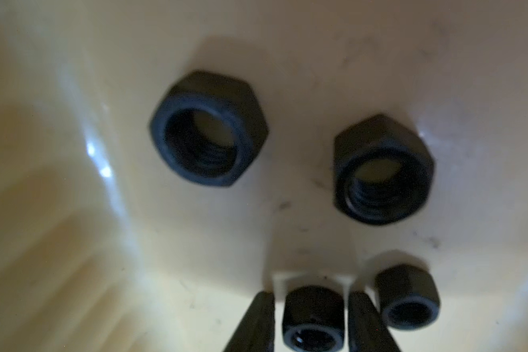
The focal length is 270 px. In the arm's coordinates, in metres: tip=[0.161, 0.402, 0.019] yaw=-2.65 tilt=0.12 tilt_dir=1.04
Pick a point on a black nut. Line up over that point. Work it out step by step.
Black nut: at (313, 324)
Spot straight below the gripper: (302, 311)
Gap right in the image ≈ 0.004 m
Gap up in the image ≈ 0.009 m, after correcting for the viewing angle (in raw pixels, the point is below the landing spot)
Image right, in the arm's axes = (cos(yaw), sin(yaw)) = (cos(-2.65), sin(-2.65)) = (-0.882, -0.472)
Image up, in the arm's axes = (-sin(yaw), cos(yaw)) = (0.472, -0.882)
Move = gap right · image right + gap up · image up = 0.004 · (-0.882, -0.472) + 0.009 · (0.472, -0.882) = (0.001, -0.010) m
Goal = tip + move = (0.161, 0.402) + (0.001, -0.010) = (0.162, 0.392) m
Length of the move = √(0.001² + (-0.010)²) = 0.010 m
Lined up before moving (within 0.02 m)? 0.010 < 0.02, so yes
